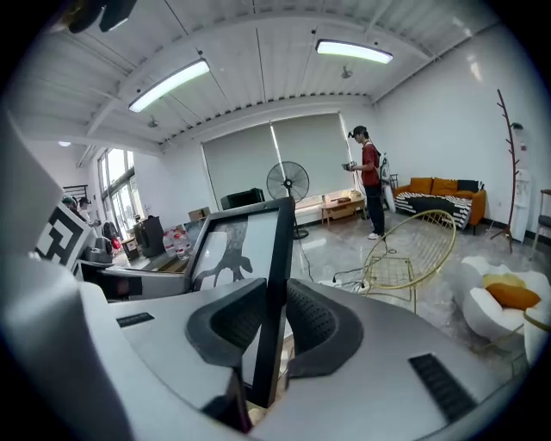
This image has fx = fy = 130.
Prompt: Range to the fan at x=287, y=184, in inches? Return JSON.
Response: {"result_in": 90.5}

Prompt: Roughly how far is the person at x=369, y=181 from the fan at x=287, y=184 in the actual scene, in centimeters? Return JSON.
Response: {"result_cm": 132.9}

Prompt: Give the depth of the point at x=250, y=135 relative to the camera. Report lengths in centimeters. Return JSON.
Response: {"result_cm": 269.0}

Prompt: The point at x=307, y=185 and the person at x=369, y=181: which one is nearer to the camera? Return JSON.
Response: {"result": "person at x=369, y=181"}

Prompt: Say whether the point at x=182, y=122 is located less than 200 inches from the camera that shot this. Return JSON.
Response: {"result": true}

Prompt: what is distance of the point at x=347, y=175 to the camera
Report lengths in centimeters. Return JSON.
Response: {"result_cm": 281.4}

